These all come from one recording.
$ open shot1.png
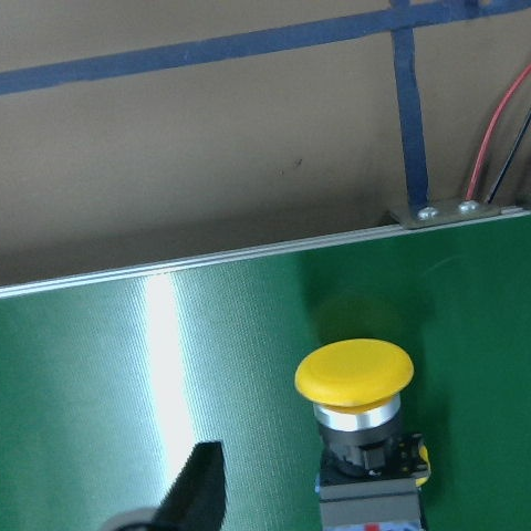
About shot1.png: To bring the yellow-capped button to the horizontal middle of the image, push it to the left.
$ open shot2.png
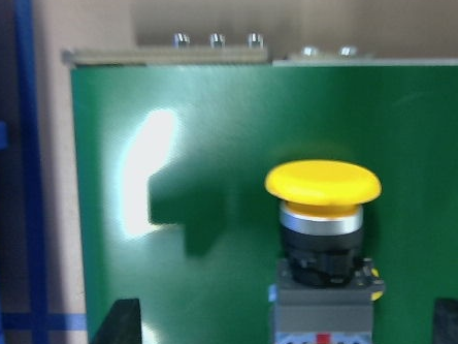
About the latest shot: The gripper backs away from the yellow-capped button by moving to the left.
